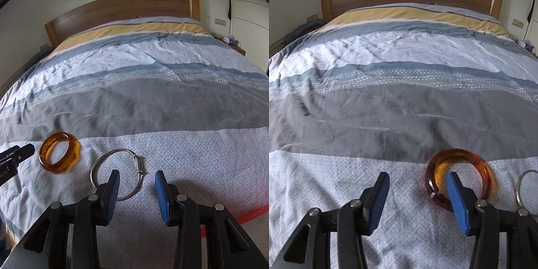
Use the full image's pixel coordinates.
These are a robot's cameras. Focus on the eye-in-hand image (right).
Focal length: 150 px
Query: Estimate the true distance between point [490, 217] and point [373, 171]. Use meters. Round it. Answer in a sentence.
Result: My estimate is 0.12 metres.
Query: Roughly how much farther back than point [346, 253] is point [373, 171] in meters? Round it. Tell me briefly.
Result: 0.11 metres, approximately.
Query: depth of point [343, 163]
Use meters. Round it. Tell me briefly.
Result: 0.16 metres.
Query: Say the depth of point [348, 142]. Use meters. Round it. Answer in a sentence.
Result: That's 0.17 metres.
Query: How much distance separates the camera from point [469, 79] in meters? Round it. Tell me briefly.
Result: Depth: 0.27 metres.
